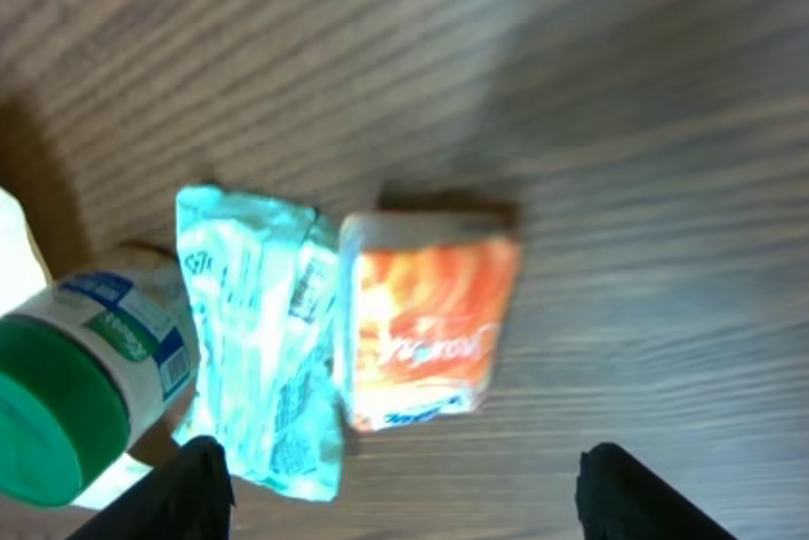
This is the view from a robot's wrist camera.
Euclidean distance to the green-lidded jar located at column 52, row 387 from fingertips (centimeters):
16
lateral correction for the teal packet located at column 254, row 239 (centimeters; count left as positive):
6
